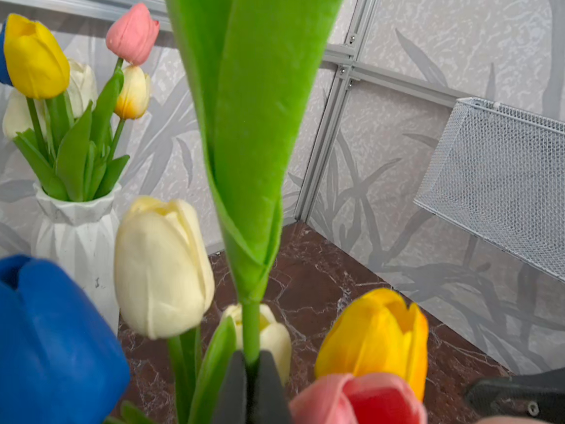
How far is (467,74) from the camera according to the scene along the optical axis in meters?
0.622

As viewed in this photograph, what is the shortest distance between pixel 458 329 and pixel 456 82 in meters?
0.460

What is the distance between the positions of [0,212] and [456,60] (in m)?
0.759

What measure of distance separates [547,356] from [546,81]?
441 millimetres

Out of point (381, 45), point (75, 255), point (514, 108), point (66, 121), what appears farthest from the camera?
point (381, 45)

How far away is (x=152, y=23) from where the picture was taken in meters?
0.259

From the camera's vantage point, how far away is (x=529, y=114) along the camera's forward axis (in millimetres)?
550

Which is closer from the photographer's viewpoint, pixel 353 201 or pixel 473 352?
pixel 473 352

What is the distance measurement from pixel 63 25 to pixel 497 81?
67.1cm

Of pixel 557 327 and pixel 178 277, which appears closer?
pixel 178 277

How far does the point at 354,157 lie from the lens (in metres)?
0.795

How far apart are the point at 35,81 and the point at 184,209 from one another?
0.152m

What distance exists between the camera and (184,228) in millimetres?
109

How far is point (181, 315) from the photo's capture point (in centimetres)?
10.7

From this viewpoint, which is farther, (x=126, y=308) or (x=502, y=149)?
(x=502, y=149)

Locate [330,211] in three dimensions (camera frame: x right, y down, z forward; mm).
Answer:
(119, -5, 869)

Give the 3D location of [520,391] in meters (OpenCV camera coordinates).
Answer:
(0.118, 0.083, 0.186)

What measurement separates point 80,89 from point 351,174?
2.137 ft

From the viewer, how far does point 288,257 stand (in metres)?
0.716

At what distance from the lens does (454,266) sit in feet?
2.329

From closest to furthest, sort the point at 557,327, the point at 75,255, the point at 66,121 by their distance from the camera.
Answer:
the point at 66,121 → the point at 75,255 → the point at 557,327

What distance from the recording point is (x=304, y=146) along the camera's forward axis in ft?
2.639

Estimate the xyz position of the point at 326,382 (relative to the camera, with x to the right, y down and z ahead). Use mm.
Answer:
(12, 46, 102)
